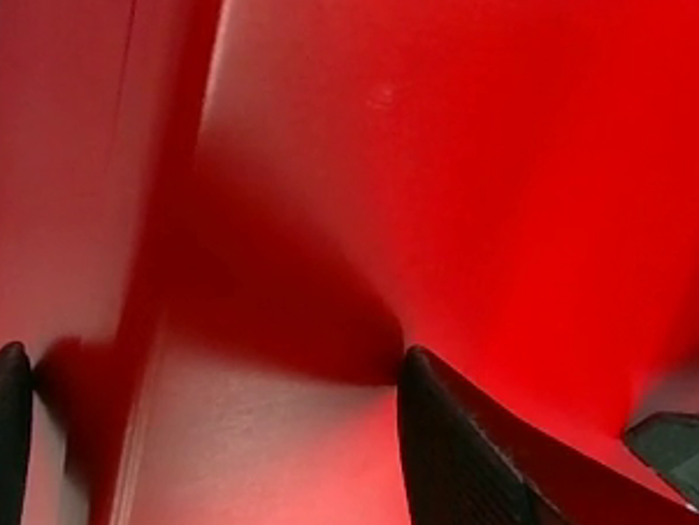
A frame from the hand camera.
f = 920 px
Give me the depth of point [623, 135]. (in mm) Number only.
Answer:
149
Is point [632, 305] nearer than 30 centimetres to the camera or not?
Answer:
yes
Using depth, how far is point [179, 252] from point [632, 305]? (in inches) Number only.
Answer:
4.0
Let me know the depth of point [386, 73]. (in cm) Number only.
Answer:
11.3
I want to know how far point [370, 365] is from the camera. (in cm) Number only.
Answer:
13.9
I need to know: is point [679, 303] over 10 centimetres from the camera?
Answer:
yes
